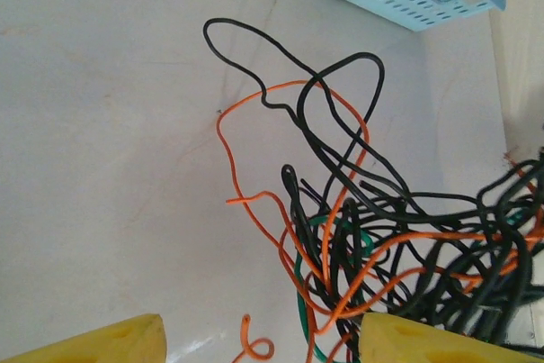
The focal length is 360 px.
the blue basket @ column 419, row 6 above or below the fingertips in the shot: above
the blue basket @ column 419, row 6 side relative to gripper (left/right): right
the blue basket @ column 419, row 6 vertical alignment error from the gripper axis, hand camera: up by 9 cm
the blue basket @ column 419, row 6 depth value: 31 cm
